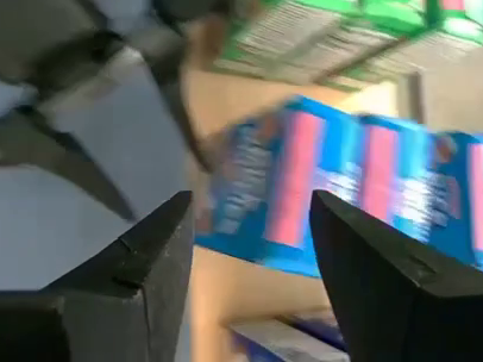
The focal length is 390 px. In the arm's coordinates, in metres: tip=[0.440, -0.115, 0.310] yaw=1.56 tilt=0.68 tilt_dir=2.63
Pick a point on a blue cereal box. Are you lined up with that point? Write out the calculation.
Blue cereal box: at (287, 158)
Going straight down, the gripper lands at: (125, 227)
Error right in the picture ≈ 0.031 m
Error up in the picture ≈ 0.024 m
Picture right, in the arm's axes = (cos(yaw), sin(yaw)) = (cos(1.56), sin(1.56)) = (0.011, 1.000)
Picture up, in the arm's axes = (-sin(yaw), cos(yaw)) = (-1.000, 0.011)
Move = error right × picture right + error up × picture up = 0.031 × (0.011, 1.000) + 0.024 × (-1.000, 0.011) = (-0.024, 0.031) m
New position = tip + move = (0.440, -0.115) + (-0.024, 0.031) = (0.416, -0.084) m
Length of the move = √((-0.024)² + 0.031²) = 0.039 m
Lined up (within 0.02 m)? 0.039 ≥ 0.02, so no
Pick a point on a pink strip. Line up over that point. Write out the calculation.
Pink strip: at (305, 125)
Going straight down, the gripper lands at: (125, 227)
Error right in the picture ≈ 0.039 m
Error up in the picture ≈ 0.038 m
Picture right, in the arm's axes = (cos(yaw), sin(yaw)) = (cos(1.56), sin(1.56)) = (0.011, 1.000)
Picture up, in the arm's axes = (-sin(yaw), cos(yaw)) = (-1.000, 0.011)
Move = error right × picture right + error up × picture up = 0.039 × (0.011, 1.000) + 0.038 × (-1.000, 0.011) = (-0.038, 0.039) m
New position = tip + move = (0.440, -0.115) + (-0.038, 0.039) = (0.402, -0.076) m
Length of the move = √((-0.038)² + 0.039²) = 0.054 m
Lined up before the move (within 0.02 m)? 0.054 ≥ 0.02, so no
